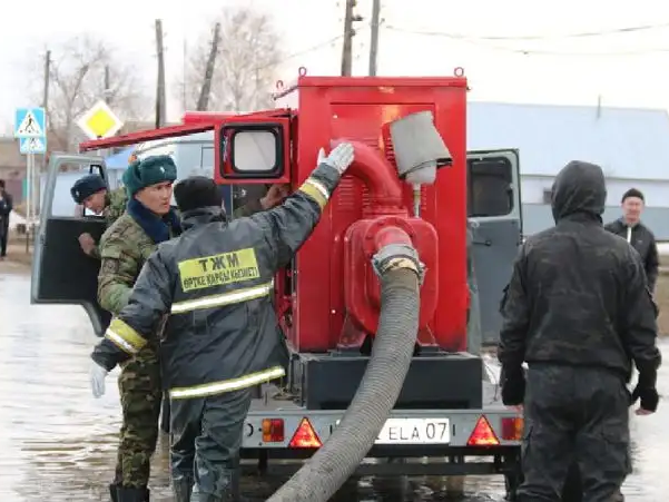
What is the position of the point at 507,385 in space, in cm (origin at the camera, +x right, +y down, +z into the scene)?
(78, 61, 675)

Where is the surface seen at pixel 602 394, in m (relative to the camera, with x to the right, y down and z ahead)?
(1.14, 0.61, 6.33)

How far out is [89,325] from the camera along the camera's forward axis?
1995 cm

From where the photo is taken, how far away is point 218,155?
8535 millimetres

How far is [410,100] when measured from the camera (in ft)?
28.1

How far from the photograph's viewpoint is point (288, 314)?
9.09m

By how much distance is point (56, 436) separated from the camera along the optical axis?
1117 centimetres

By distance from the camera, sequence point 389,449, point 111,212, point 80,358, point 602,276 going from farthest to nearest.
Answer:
point 80,358 > point 111,212 > point 389,449 > point 602,276

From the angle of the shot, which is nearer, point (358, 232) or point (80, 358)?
point (358, 232)

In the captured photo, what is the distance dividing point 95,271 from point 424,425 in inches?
119

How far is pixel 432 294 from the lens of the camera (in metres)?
8.22

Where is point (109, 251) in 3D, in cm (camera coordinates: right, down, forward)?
(-124, 0, 826)

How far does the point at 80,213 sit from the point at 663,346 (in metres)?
10.7

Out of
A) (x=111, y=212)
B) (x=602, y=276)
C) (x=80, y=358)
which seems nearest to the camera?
(x=602, y=276)

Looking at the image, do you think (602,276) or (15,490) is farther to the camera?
(15,490)

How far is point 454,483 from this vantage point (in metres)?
9.85

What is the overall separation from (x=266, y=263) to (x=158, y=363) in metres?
1.44

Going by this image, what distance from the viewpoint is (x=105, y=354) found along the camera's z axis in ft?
22.3

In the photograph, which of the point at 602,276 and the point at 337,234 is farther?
the point at 337,234

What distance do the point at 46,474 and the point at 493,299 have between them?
3224 millimetres

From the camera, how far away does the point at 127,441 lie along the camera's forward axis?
26.9ft

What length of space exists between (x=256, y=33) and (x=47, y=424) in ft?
224

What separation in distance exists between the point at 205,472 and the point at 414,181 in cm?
210
